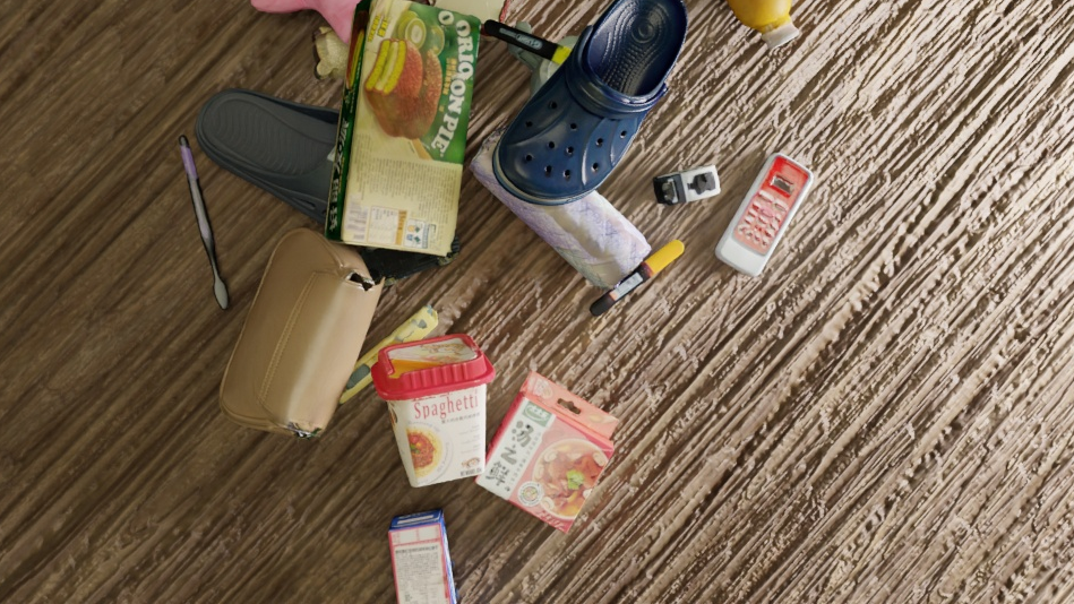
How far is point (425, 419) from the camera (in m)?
0.992
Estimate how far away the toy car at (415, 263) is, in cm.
108.9
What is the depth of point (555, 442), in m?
1.070
